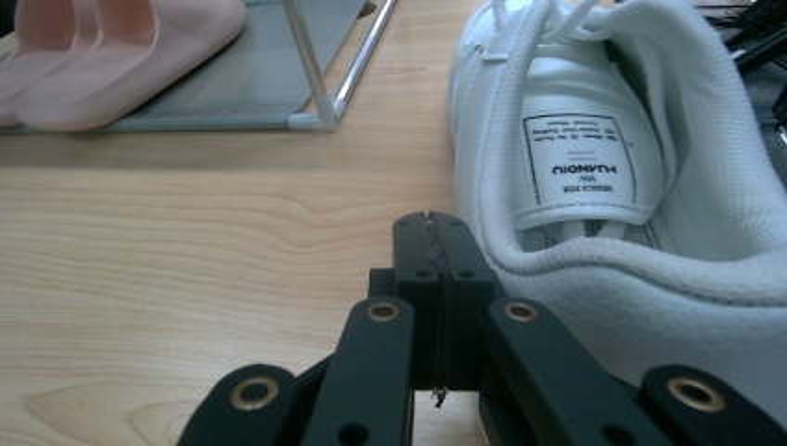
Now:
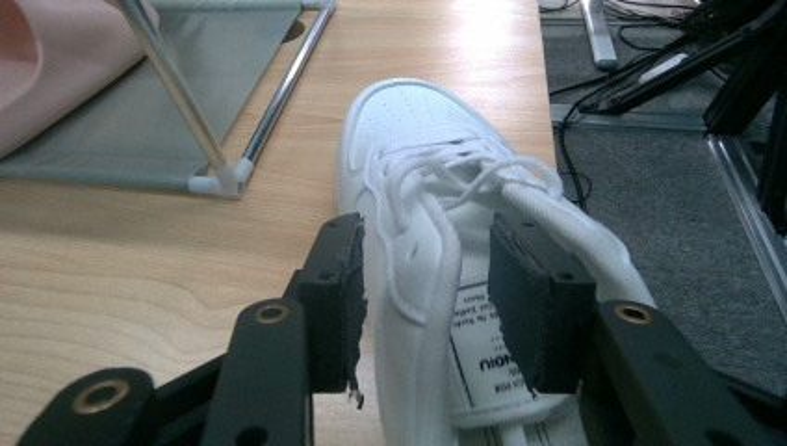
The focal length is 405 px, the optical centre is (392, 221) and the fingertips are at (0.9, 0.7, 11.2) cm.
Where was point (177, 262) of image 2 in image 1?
[283, 181]
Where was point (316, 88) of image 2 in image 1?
[394, 47]
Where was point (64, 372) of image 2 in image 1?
[191, 265]
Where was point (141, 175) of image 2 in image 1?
[246, 116]
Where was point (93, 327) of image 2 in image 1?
[214, 232]
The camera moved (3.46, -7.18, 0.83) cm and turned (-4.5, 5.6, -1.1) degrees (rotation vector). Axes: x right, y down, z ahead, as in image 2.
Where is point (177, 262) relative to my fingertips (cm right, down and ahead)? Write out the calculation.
Match in image 1: (283, 181)
Lens distortion: small
Without the rotation = (283, 181) rotated by (4.5, -5.6, 1.1) degrees = (239, 144)
Parallax in y = 144 - 262 = -118 px
Pixels from centre = 144 - 221 = -77 px
Depth = (focal length * move down - pixels from centre * move ahead) / parallax = (405 * (-7.18) - (-77) * 0.83) / (-118) = (-2907.9 - (-63.91)) / (-118) = -2843.99 / (-118) = 24.1 cm
Right of the camera ≈ -12.9 cm
Down from the camera ≈ 2.5 cm
Offset = (right, down, depth) - fingertips = (-12.9, 2.5, 24.1) - (0.9, 0.7, 11.2) = (-13.8, 1.8, 12.9) cm
Between the fingers? no
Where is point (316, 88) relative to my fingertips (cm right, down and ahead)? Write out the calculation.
Match in image 1: (394, 47)
Lens distortion: small
Without the rotation = (394, 47) rotated by (4.5, -5.6, 1.1) degrees = (357, 7)
Parallax in y = 7 - 88 = -81 px
Pixels from centre = 7 - 221 = -214 px
Depth = (focal length * move down - pixels from centre * move ahead) / parallax = (405 * (-7.18) - (-214) * 0.83) / (-81) = (-2907.9 - (-177.62)) / (-81) = -2730.28 / (-81) = 33.7 cm
Right of the camera ≈ -6.4 cm
Down from the camera ≈ -11.2 cm
Offset = (right, down, depth) - fingertips = (-6.4, -11.2, 33.7) - (0.9, 0.7, 11.2) = (-7.3, -11.9, 22.5) cm
Between the fingers? no
